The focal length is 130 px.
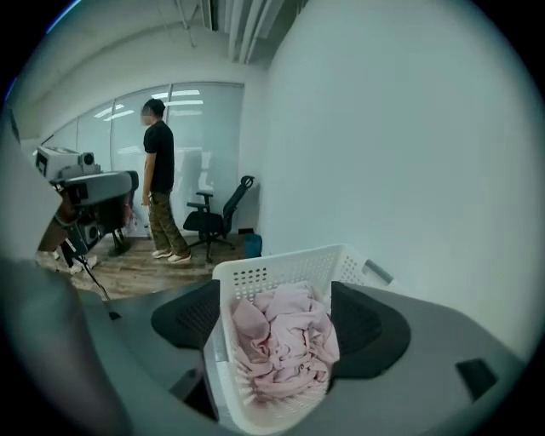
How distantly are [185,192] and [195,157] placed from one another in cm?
55.5

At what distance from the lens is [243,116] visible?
4.774 feet

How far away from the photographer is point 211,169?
5.545ft

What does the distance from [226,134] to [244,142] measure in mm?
297

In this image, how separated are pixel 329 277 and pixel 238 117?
6.684 ft

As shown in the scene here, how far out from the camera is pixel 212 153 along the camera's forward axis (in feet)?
5.268

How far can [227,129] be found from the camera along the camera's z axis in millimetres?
1518

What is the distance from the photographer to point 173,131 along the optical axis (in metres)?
1.328

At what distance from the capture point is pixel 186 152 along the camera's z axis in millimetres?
1503

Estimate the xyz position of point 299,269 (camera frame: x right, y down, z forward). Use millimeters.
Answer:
(72, 143, 333)

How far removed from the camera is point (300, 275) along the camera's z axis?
34.1 centimetres

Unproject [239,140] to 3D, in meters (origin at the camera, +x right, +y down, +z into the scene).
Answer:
(-0.467, -1.086, 1.616)

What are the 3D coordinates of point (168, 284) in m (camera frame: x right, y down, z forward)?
(-1.194, 0.769, 1.124)

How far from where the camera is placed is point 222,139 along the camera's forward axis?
61.45 inches

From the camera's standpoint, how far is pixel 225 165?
5.629ft
